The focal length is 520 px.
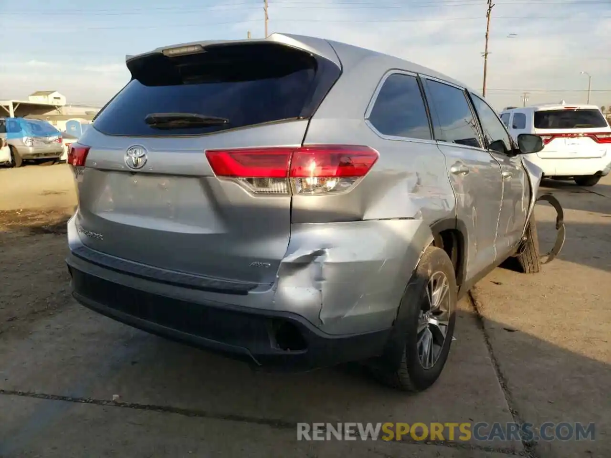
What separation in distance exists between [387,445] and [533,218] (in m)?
3.37

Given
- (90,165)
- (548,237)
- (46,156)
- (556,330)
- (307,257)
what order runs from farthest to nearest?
(46,156) → (548,237) → (556,330) → (90,165) → (307,257)

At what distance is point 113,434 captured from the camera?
2.51 metres

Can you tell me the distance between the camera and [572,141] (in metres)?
10.9

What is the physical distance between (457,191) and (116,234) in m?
1.89

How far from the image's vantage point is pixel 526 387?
294 cm

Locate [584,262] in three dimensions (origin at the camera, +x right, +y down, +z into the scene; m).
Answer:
(2.99, 0.36, 5.54)

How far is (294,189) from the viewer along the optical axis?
82.3 inches

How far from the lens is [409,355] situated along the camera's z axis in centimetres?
261

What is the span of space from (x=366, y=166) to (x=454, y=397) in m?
1.45

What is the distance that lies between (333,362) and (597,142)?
1089 centimetres

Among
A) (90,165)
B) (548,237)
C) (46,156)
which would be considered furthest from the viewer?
(46,156)

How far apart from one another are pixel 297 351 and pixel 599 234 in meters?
6.23

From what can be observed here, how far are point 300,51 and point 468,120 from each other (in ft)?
6.12

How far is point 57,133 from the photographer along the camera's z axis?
18.0 m

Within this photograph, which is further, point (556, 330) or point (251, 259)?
point (556, 330)

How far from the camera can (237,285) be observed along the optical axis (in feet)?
7.11

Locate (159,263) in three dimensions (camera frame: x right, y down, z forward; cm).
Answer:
(-68, 16, 240)

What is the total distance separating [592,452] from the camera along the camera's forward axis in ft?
7.82

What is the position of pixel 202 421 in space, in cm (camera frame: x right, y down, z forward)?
(-52, 98, 263)

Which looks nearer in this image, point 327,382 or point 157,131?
point 157,131

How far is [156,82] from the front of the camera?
2.73 metres

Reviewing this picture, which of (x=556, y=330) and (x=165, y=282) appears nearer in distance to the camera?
(x=165, y=282)
